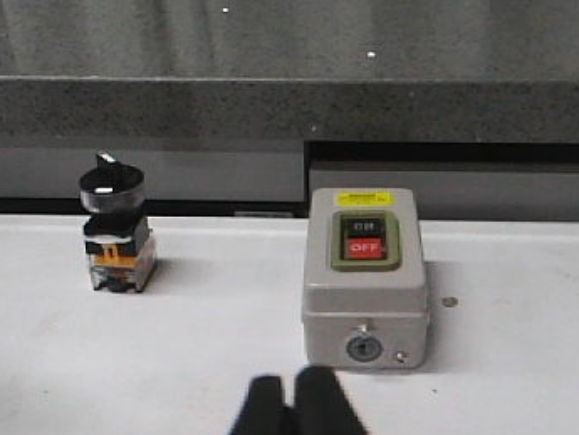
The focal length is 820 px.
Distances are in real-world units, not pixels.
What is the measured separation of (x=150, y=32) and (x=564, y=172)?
0.299 meters

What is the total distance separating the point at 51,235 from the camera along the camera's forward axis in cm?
52.8

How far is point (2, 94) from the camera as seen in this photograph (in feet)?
1.662

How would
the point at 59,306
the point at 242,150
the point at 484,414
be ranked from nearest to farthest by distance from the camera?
the point at 484,414, the point at 59,306, the point at 242,150

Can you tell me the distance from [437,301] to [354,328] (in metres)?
0.083

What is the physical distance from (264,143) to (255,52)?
64 mm

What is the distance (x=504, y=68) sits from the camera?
49.7 cm

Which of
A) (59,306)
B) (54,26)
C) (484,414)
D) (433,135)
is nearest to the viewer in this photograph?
(484,414)

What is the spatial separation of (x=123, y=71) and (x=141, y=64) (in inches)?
0.68

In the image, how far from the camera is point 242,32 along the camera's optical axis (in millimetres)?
584

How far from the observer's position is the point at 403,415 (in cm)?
37.3

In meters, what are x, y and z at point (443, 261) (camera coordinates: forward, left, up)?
(0.487, -0.091, -0.026)

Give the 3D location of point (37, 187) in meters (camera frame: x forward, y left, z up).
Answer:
(0.553, 0.168, 0.020)

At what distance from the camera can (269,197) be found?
54.6cm

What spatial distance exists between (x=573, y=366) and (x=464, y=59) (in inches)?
8.10

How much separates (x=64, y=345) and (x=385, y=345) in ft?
0.545

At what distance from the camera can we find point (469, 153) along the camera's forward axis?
0.521m

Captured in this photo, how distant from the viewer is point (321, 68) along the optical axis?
509 millimetres

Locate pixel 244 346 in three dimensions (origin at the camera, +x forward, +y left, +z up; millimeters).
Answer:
(423, 23, -66)

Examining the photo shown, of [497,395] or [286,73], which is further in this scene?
[286,73]

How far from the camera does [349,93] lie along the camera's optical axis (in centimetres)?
48.7

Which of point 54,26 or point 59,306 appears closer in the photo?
point 59,306

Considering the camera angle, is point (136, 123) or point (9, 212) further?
point (9, 212)
